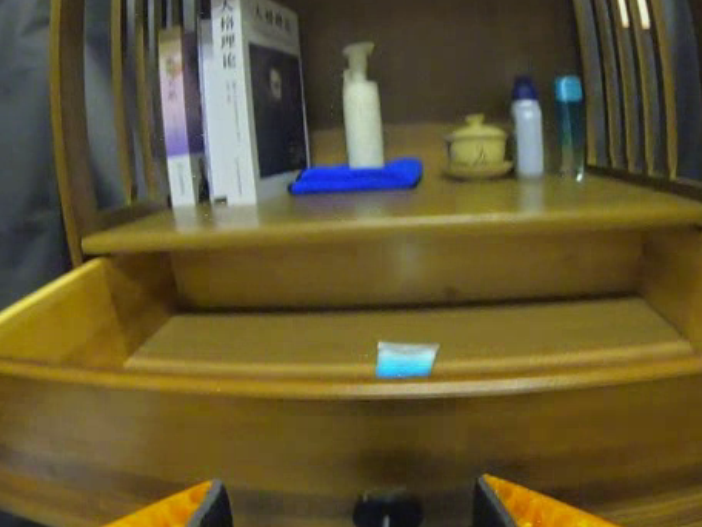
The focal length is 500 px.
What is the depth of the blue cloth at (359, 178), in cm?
54.9
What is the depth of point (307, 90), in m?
0.65
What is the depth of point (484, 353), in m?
0.37
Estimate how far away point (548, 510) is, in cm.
11.7
